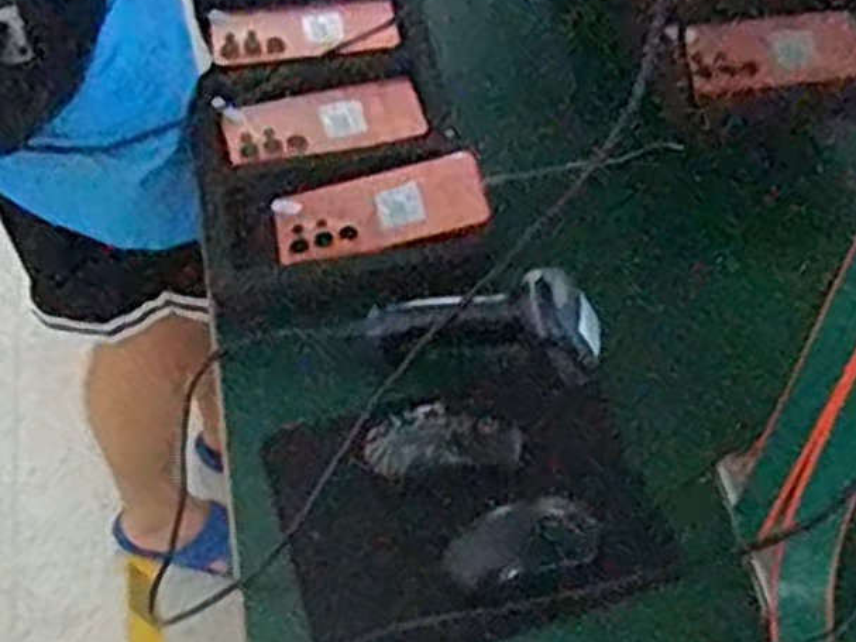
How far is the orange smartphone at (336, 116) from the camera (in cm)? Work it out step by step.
Opposite edges: (224, 139), (421, 106)
Real size across the view: about 17.1 cm
Size in pixels = sqrt((421 - 224)^2 + (139 - 106)^2) = 200 px
Focal length: about 1090 px
Distance from the camera = focal length * real size / size in pixels = 1090 * 17.1 / 200 = 93.2 cm
